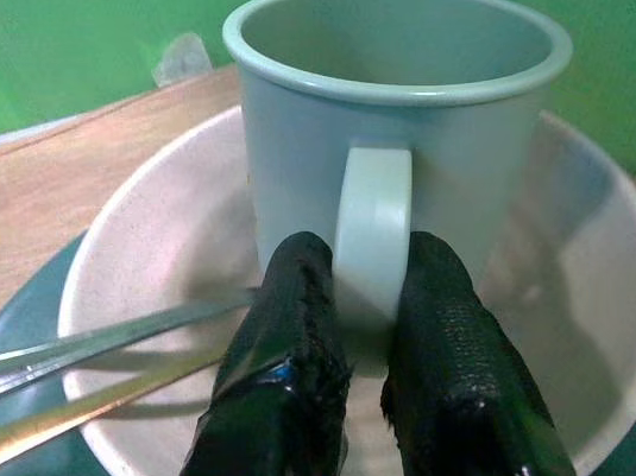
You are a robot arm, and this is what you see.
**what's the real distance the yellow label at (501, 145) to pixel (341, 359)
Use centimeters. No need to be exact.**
not in view

**Is there a pale green enamel-look mug in view? Yes or no?**
yes

